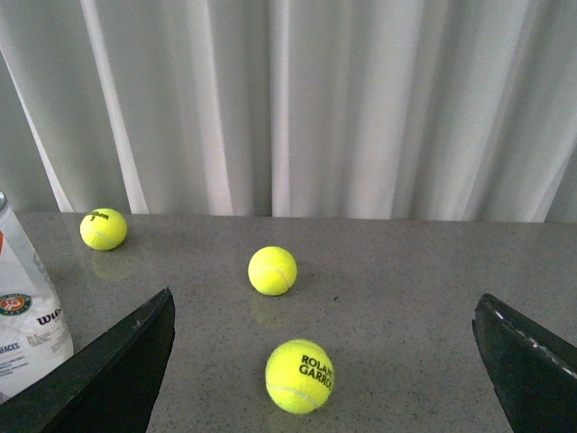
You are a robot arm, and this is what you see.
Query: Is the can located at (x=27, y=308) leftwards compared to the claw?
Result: yep
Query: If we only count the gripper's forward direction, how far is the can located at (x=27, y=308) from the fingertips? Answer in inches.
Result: 6.6in ahead.
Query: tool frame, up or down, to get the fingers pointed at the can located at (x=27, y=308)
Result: The gripper should go down.
